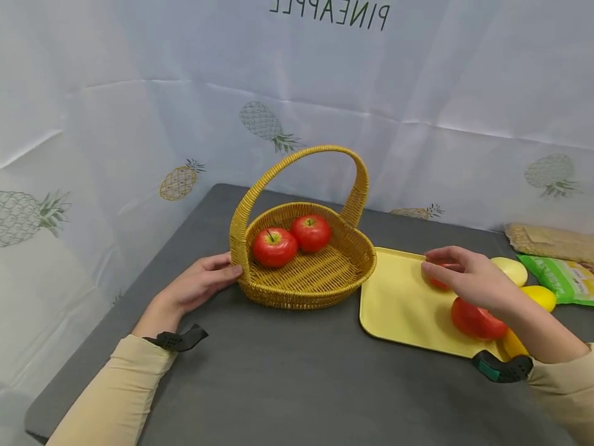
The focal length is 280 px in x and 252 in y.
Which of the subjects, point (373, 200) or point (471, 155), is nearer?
point (471, 155)

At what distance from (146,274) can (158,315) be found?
0.152 metres

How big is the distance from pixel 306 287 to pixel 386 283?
0.518 feet

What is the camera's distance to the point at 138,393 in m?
0.347

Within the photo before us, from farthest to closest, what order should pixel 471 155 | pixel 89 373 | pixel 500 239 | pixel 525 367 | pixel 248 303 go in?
pixel 500 239
pixel 471 155
pixel 248 303
pixel 89 373
pixel 525 367

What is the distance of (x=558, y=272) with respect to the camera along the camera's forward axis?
57.4 centimetres

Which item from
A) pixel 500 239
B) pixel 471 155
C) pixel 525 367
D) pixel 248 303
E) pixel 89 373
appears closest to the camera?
pixel 525 367

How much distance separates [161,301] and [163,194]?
40.1 cm

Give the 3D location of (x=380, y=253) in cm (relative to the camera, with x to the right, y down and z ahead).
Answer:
(18.4, 7.6, 62.2)

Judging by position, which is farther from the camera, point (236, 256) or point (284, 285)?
point (284, 285)

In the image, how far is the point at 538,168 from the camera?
58.5cm

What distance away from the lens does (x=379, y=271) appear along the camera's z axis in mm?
574

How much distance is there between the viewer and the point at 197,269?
45.6 centimetres

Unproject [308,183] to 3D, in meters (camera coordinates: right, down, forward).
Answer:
(0.030, -0.112, 0.721)

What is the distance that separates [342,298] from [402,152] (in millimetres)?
361

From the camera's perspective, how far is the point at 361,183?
0.501m

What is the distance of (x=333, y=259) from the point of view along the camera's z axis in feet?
1.948

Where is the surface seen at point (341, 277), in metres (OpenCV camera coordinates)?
(0.088, 0.120, 0.564)

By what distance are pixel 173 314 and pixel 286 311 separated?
0.185 metres

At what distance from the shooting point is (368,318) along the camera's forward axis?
19.39 inches

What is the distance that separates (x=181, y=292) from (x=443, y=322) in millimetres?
446

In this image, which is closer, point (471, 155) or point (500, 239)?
point (471, 155)

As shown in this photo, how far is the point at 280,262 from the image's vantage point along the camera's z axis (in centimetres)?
52.8
